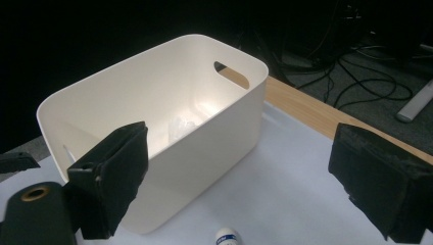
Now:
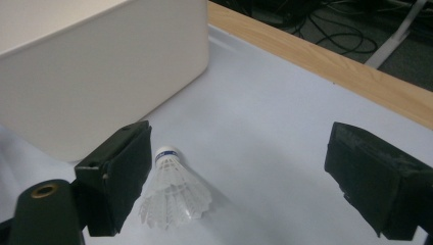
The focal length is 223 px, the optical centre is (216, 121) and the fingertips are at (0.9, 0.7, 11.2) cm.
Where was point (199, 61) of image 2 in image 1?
[252, 142]
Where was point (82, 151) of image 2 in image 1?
[152, 226]
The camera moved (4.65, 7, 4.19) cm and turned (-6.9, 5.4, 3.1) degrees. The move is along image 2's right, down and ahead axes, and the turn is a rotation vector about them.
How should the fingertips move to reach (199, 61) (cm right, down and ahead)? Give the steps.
Match in image 1: (252, 142)
Lens distortion: small
Without the rotation = (252, 142) rotated by (6.9, -5.4, -3.1) degrees = (231, 114)
Parallax in y = 114 - 61 = 53 px
Pixels from centre = 114 - 121 = -7 px
Depth = (focal length * move down - pixels from centre * move ahead) / parallax = (223 * 7 - (-7) * 4.19) / 53 = (1561 - (-29.33)) / 53 = 1590.33 / 53 = 30.0 cm
Right of the camera = (x - centre x) * depth / focal length = (199 - 216) * 30.0 / 223 = -2.3 cm
Down from the camera = (y - centre y) * depth / focal length = (61 - 121) * 30.0 / 223 = -8.1 cm
From the fingertips = (right, down, depth) - fingertips = (-2.3, -8.1, 30.0) - (0.9, 0.7, 11.2) = (-3.2, -8.8, 18.8) cm
Would closing now pinch that exact spot? no
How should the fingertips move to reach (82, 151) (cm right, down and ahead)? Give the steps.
Match in image 1: (152, 226)
Lens distortion: small
Without the rotation = (152, 226) rotated by (6.9, -5.4, -3.1) degrees = (137, 201)
Parallax in x = 137 - 82 = 55 px
Pixels from centre = 137 - 216 = -79 px
Depth = (focal length * move right - pixels from centre * move ahead) / parallax = (223 * 4.65 - (-79) * 4.19) / 55 = (1036.95 - (-331.01)) / 55 = 1367.96 / 55 = 24.9 cm
Right of the camera = (x - centre x) * depth / focal length = (82 - 216) * 24.9 / 223 = -15.0 cm
Down from the camera = (y - centre y) * depth / focal length = (151 - 121) * 24.9 / 223 = 3.3 cm
From the fingertips = (right, down, depth) - fingertips = (-15.0, 3.3, 24.9) - (0.9, 0.7, 11.2) = (-15.9, 2.6, 13.7) cm
Would closing now pinch that exact spot? no
